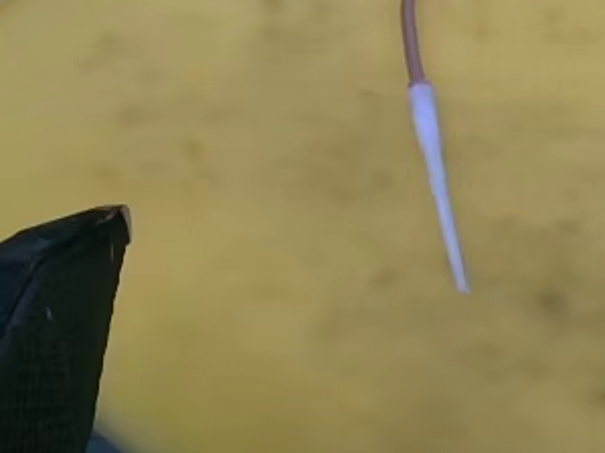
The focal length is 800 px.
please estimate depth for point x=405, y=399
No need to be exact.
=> 14 cm
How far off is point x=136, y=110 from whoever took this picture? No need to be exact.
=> 17 cm
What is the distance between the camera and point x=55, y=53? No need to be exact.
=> 17 cm
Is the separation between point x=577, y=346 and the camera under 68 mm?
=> no
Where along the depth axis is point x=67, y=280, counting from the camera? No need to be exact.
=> 8 cm
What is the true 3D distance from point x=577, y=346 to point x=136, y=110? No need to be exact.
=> 10 cm
